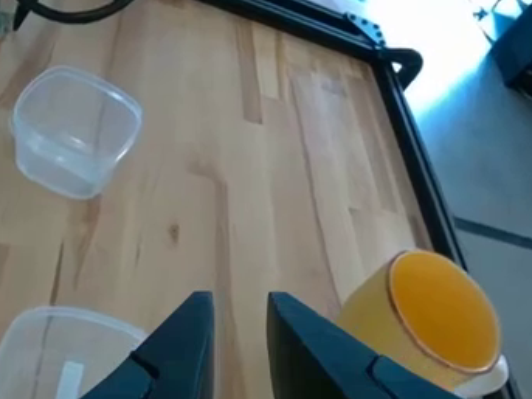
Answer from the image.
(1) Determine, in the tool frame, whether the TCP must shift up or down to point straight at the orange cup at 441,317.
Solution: down
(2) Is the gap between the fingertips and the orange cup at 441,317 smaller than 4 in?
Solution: no
